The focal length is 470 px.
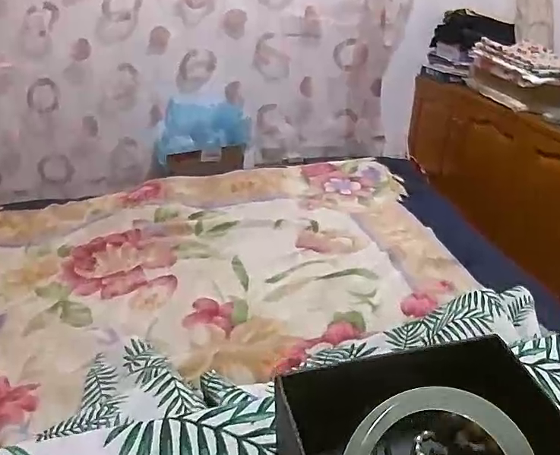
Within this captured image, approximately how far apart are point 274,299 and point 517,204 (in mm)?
1138

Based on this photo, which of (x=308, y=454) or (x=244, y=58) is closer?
(x=308, y=454)

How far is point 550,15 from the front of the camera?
65.26 inches

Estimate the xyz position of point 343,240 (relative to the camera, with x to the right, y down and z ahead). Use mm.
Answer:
(141, 28, 1040)

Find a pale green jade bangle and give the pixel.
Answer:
(450, 417)

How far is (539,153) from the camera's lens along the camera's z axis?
1.421m

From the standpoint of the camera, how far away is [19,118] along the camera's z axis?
1.669m

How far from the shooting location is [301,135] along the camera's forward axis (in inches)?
80.61

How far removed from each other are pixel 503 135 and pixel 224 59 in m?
1.126

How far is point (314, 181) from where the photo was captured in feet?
4.366

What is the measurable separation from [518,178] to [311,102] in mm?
917

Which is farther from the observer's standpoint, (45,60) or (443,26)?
(443,26)

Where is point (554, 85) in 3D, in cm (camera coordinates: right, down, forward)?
(94.9, -58.6, 145.6)

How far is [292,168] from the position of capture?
1.402 meters

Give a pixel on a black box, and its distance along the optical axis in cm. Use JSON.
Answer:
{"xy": [450, 371], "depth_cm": 23.0}

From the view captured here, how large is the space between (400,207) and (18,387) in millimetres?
978

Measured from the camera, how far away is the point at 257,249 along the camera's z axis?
39.45 inches

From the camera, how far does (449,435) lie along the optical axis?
0.217 meters

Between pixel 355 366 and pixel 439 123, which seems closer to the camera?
pixel 355 366
